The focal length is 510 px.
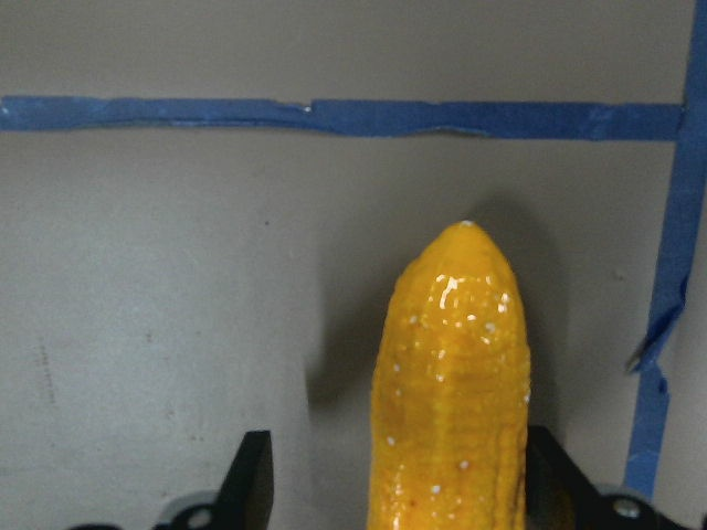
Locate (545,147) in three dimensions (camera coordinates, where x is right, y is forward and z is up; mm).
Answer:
(51, 141, 32)

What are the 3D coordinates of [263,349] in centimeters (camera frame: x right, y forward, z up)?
(-3.0, 15.9, -2.7)

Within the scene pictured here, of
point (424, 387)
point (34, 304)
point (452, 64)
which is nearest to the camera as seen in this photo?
point (424, 387)

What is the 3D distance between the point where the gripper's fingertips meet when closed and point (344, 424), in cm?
1.8

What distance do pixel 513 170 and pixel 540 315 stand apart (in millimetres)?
44

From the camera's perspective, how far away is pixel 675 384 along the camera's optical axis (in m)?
0.156

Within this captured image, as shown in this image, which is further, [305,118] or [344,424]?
[344,424]

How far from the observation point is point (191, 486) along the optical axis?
6.74 inches

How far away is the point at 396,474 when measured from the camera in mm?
122

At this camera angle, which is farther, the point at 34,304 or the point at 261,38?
the point at 34,304

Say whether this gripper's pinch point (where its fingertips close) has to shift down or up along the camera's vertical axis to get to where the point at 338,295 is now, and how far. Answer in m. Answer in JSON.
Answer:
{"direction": "up", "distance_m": 0.050}

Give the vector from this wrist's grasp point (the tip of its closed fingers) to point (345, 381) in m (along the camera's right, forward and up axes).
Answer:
(-0.016, 0.000, 0.022)

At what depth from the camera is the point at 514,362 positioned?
0.396 ft

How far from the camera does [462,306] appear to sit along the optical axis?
0.116 meters

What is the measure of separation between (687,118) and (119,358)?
7.12 inches

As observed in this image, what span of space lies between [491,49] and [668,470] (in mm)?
142

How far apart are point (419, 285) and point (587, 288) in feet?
0.196

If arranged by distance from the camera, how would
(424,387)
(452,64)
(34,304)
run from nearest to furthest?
(424,387)
(452,64)
(34,304)

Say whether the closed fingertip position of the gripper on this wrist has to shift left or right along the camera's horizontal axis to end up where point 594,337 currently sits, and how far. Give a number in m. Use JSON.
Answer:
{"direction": "right", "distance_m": 0.060}

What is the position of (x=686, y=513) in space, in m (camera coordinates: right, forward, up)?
(0.107, 0.166, -0.083)

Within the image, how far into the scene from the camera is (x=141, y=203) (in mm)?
150

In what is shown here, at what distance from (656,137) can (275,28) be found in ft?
0.355

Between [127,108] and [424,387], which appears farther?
[127,108]

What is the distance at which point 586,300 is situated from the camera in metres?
0.151

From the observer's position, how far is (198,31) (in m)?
0.139

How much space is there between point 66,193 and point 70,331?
4.4 centimetres

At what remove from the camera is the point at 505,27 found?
135 millimetres
